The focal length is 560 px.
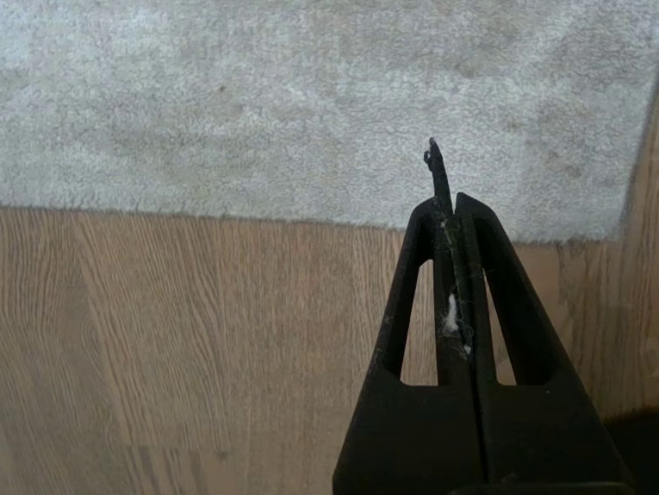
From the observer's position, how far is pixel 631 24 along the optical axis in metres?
0.376

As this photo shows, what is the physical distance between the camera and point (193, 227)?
20.33 inches

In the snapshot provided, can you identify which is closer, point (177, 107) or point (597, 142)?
point (597, 142)

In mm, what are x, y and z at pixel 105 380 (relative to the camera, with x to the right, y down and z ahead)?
(-231, 140, 618)

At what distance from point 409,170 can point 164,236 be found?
0.760 ft

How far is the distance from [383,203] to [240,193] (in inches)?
4.79

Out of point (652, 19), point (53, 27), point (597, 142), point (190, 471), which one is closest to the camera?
point (652, 19)

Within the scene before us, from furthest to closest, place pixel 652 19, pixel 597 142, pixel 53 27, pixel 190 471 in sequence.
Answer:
pixel 190 471 > pixel 53 27 > pixel 597 142 > pixel 652 19

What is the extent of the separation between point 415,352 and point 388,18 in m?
0.301

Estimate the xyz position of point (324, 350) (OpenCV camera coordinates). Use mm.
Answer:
(-3, 102, 555)

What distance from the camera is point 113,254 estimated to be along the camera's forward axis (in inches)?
21.41

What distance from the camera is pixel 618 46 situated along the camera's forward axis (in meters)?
0.383

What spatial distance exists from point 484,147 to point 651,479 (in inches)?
12.32

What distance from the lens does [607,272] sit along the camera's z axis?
0.476m

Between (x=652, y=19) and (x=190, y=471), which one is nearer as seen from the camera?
(x=652, y=19)

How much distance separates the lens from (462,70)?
41.2cm

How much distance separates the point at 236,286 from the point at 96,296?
0.141m

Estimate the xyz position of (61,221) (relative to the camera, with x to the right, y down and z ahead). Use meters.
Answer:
(-0.239, -0.024, 0.538)

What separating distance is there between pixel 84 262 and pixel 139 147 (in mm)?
140

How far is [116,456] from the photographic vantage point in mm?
667

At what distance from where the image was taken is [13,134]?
0.499 metres

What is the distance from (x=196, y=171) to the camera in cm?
48.3

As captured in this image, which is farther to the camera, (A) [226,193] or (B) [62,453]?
(B) [62,453]
